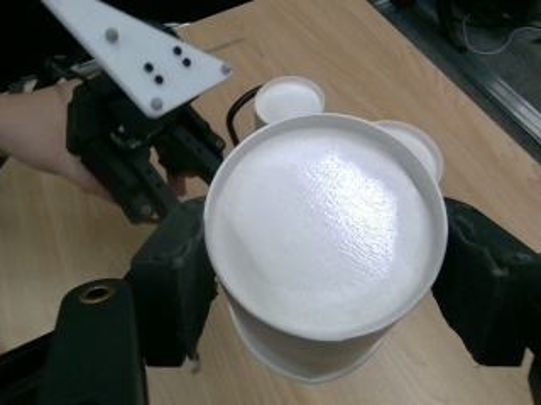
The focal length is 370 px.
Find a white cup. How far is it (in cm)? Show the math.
Pixel: (289, 97)
Endpoints: (255, 106), (319, 89)
Apparent size = sqrt((319 - 255)**2 + (106 - 89)**2) = 66 px
Actual size ~ 5.2 cm
Depth = focal length * actual size / apparent size = 370 * 5.2 / 66 = 29.2 cm
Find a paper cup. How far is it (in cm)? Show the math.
Pixel: (327, 221)
Endpoints: (226, 158), (401, 315)
Apparent size = sqrt((401 - 226)**2 + (315 - 158)**2) = 235 px
Actual size ~ 5.3 cm
Depth = focal length * actual size / apparent size = 370 * 5.3 / 235 = 8.3 cm
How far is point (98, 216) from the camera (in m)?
0.410
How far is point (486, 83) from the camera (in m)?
1.290
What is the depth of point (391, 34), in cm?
53.4
